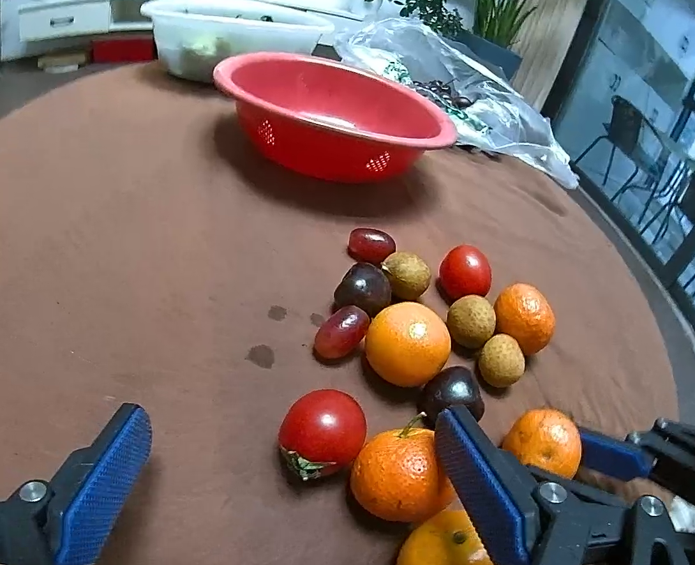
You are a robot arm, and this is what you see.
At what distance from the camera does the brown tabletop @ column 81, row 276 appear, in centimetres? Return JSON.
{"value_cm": 16.1}

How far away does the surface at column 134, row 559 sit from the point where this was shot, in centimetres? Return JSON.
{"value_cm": 9.1}

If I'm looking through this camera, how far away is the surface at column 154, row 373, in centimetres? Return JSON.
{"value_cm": 14.3}

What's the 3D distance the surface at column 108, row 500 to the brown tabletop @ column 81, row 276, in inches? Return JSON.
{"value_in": 5.1}

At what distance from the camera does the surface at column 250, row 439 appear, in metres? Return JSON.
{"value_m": 0.138}

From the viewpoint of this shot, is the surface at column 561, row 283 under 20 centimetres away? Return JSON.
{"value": false}

